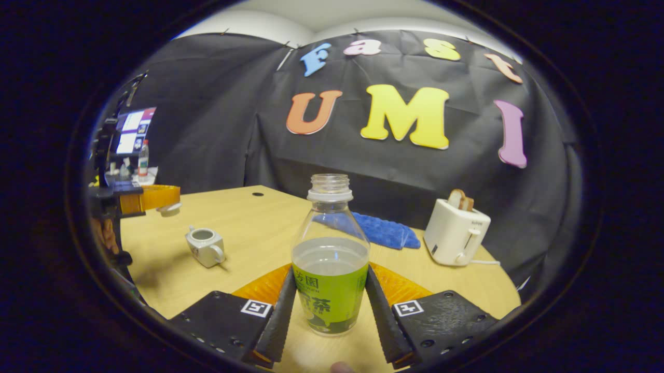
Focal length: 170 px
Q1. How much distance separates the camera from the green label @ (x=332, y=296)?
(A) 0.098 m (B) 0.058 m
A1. A

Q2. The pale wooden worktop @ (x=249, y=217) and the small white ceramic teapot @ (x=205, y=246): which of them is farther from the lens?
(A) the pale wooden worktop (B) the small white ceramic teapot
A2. A

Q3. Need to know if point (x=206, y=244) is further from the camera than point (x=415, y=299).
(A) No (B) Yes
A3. B

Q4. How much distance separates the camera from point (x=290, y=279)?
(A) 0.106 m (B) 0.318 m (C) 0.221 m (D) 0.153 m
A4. A

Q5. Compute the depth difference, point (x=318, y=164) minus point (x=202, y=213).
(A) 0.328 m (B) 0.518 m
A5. A

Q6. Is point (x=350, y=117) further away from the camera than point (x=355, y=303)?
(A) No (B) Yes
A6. B

